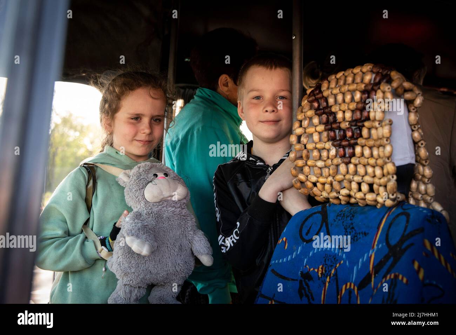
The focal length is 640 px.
### What's the physical length of the gray stuffed cat toy, in metres?
Roughly 0.35 meters.

### will need to grip the gray stuffed cat toy, how wide is it
Report lengths in metres.
Roughly 0.22 meters.

### which one is more distant the gray stuffed cat toy or the person in teal top at x=209, y=142
The person in teal top.

